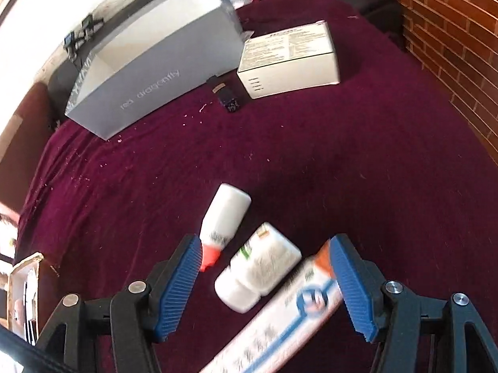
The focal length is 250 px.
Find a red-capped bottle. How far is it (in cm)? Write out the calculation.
Location: (222, 220)
Opposite edges: (202, 221), (234, 236)
Size in pixels = √((234 − 202)² + (236 − 221)²) = 35 px
Real size ≈ 2.8 cm
Depth = focal length × real size ÷ size in pixels = 250 × 2.8 ÷ 35 = 20.0 cm
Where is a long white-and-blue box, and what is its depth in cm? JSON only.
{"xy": [273, 325], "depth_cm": 13.6}
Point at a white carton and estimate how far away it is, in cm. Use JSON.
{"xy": [288, 59], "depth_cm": 22.2}
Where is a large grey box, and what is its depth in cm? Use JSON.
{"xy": [149, 66], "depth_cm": 26.2}
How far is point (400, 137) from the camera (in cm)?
18.3
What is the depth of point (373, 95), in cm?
21.3
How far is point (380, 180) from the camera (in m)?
0.174
